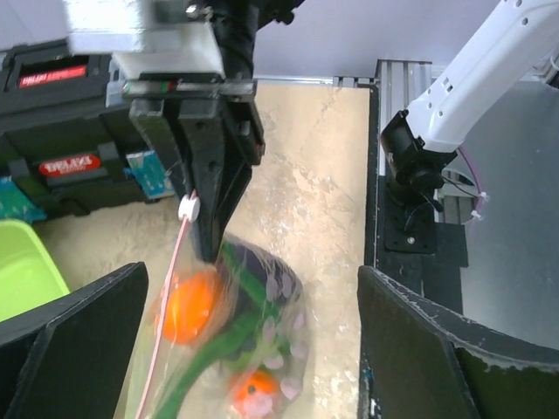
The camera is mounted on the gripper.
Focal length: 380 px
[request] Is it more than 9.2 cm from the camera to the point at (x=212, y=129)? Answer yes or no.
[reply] yes
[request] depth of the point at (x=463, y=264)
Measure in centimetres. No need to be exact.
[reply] around 52 cm
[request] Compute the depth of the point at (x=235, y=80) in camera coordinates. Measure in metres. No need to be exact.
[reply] around 0.22 m
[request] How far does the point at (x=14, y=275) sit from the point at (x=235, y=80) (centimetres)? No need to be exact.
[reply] around 55 cm
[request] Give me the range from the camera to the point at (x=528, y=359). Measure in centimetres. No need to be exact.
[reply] around 6 cm
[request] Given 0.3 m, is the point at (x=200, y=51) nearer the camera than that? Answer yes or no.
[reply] yes
